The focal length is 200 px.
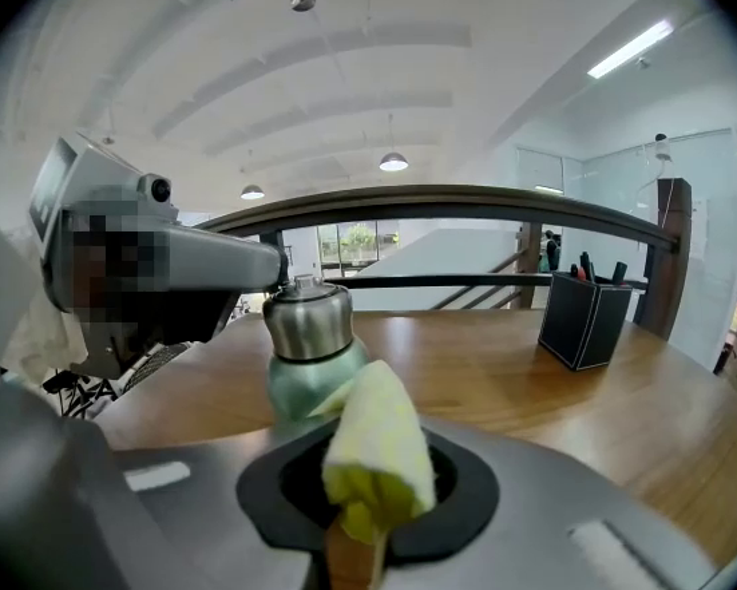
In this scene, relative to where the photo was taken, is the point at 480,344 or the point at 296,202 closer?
the point at 480,344

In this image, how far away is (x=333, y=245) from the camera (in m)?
7.540

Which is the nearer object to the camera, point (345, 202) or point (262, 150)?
point (345, 202)

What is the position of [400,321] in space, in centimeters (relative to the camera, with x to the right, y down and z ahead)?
(6.5, 5.4, 40.5)

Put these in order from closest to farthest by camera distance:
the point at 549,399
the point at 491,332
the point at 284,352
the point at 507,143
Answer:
the point at 284,352, the point at 549,399, the point at 491,332, the point at 507,143

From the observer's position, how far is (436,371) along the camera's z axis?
0.781 ft

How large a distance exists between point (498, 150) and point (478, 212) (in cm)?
321.5

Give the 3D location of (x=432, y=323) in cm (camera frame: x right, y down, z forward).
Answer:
(12.6, 5.5, 38.5)

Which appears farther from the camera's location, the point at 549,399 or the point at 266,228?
the point at 266,228

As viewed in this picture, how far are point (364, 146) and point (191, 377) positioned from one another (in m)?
5.946

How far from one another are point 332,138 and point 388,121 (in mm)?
1389

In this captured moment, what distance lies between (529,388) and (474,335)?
14.6cm

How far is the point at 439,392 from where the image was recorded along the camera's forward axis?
7.91 inches

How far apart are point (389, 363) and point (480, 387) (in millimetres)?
120

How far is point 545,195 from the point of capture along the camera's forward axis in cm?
41.1

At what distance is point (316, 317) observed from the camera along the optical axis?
0.104 m

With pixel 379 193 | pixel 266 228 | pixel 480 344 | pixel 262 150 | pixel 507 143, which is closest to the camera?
pixel 480 344

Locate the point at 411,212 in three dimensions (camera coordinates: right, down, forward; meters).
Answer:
(0.107, -0.211, 0.490)

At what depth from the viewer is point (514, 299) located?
199.1cm

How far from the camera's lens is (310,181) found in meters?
6.051

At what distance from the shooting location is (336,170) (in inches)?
228.31

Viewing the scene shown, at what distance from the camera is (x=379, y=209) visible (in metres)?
0.499

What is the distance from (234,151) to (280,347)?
6.232 m
